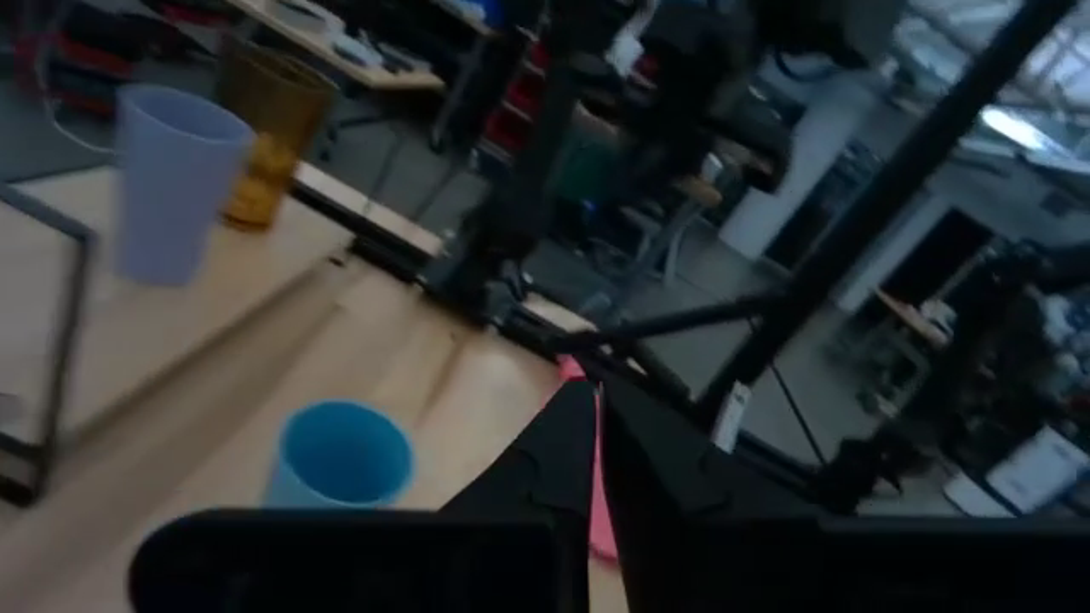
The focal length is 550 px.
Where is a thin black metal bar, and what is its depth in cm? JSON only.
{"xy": [755, 305], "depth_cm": 67.8}
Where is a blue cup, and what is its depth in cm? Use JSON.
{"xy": [343, 469], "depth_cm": 34.8}
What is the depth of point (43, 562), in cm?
28.3
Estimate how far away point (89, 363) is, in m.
0.34
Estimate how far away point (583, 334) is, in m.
0.74
